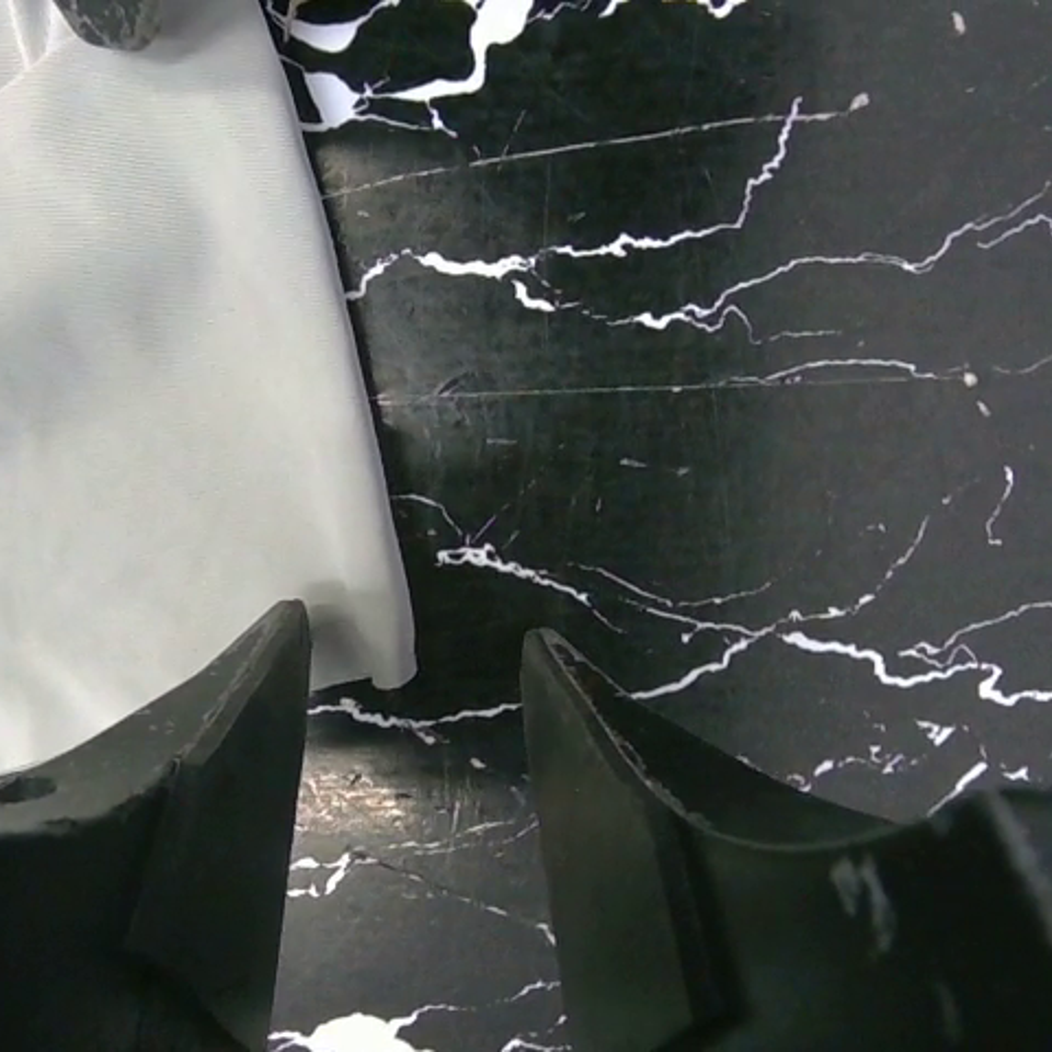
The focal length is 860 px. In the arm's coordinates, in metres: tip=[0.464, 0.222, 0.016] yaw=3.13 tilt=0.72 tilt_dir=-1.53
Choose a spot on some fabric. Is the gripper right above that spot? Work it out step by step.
Fabric: pixel (40, 426)
Where the gripper would land: (407, 638)
Offset right in the picture ≈ -0.065 m
Offset up in the picture ≈ 0.038 m
Picture right, in the arm's axes = (cos(yaw), sin(yaw)) = (cos(3.13), sin(3.13)) = (-1.000, 0.012)
Picture up, in the arm's axes = (-sin(yaw), cos(yaw)) = (-0.012, -1.000)
Move = offset right × picture right + offset up × picture up = -0.065 × (-1.000, 0.012) + 0.038 × (-0.012, -1.000) = (0.065, -0.039) m
New position = tip + move = (0.464, 0.222) + (0.065, -0.039) = (0.529, 0.183) m
Distance to move = √(0.065² + (-0.039)²) = 0.076 m
Lined up (within 0.02 m)? 0.076 ≥ 0.02, so no
